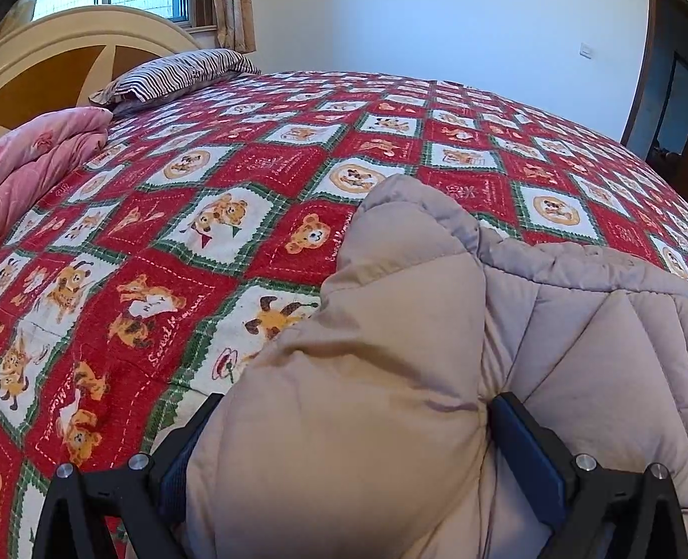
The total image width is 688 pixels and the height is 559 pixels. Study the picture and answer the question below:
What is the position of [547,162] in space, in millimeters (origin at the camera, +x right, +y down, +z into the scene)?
(275, -168, 335)

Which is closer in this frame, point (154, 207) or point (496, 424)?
point (496, 424)

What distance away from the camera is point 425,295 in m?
0.092

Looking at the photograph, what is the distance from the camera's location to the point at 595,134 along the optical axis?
698mm

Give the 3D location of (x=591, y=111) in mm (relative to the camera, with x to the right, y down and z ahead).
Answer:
(1553, -1145, 1278)

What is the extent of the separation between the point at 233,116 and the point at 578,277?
0.533m

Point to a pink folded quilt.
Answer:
(22,182)

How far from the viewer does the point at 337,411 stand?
7.0cm

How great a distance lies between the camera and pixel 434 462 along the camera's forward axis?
67mm

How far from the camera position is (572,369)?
0.082 metres

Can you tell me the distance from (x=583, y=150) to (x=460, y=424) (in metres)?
0.697

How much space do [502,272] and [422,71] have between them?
6.270ft

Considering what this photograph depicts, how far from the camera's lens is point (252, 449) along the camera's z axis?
64 mm

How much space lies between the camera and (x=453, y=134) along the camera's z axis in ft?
1.285

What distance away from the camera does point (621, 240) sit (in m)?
0.209

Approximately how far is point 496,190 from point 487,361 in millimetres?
216

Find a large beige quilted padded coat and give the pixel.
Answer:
(532,343)

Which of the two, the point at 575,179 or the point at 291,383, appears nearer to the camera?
the point at 291,383

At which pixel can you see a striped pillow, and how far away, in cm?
(182,75), 74.9 cm

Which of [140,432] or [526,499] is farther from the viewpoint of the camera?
[140,432]
